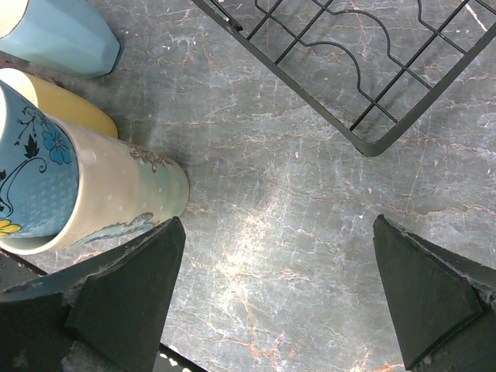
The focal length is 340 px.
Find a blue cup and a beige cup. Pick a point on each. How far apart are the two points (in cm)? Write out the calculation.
Blue cup: pixel (16, 176), depth: about 16.1 cm
Beige cup: pixel (133, 194), depth: about 25.5 cm
Difference in the image plane: about 1.9 cm
Depth difference = 25.5 - 16.1 = 9.4 cm
Total distance = sqrt(difference in the image plane^2 + depth difference^2) = sqrt(1.9^2 + 9.4^2) = 9.6 cm
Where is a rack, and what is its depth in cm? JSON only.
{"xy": [297, 34], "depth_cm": 31.6}
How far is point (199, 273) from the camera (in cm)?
32.9
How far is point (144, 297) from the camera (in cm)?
10.7
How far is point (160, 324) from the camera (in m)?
0.121
